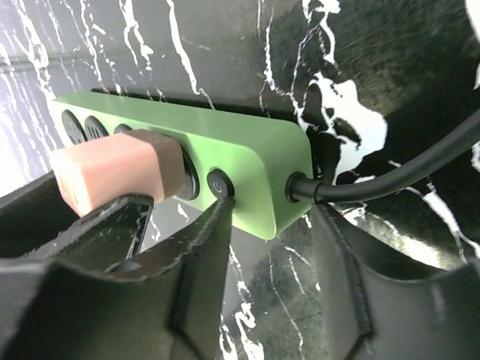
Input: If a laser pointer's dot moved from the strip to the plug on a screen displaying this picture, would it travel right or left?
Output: left
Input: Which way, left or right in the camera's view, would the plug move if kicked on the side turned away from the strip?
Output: right
